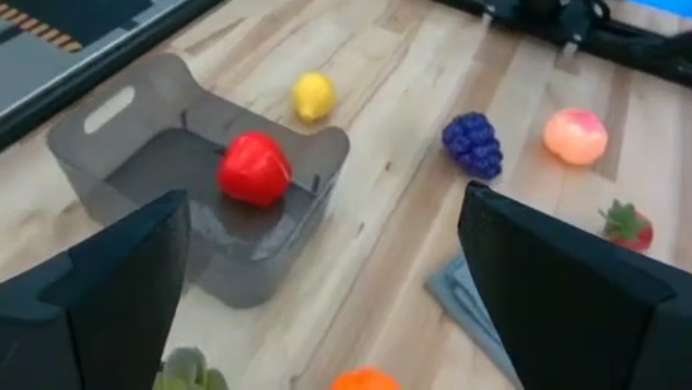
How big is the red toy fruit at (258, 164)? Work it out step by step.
True size ≈ 5.6 cm
Opposite edges: (241, 200), (272, 138)
Size in the image = √((272 - 241)² + (200 - 138)²) = 69 px
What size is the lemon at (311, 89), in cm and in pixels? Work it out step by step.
True size ≈ 4.8 cm
Opposite edges: (309, 72), (317, 120)
Size in the image = √((317 - 309)² + (120 - 72)²) = 49 px
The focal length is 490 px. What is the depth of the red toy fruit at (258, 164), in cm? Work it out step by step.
Distance = focal length × true size / size in the image = 490 × 5.6 / 69 = 39.8 cm
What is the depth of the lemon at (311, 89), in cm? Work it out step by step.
Distance = focal length × true size / size in the image = 490 × 4.8 / 49 = 48.0 cm
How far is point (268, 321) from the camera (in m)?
0.35
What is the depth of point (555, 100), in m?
0.54
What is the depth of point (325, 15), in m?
0.64
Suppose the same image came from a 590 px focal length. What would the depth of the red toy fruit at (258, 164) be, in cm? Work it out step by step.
Distance = focal length × true size / size in the image = 590 × 5.6 / 69 = 47.9 cm
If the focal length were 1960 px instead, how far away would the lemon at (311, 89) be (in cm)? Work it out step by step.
Distance = focal length × true size / size in the image = 1960 × 4.8 / 49 = 192.0 cm
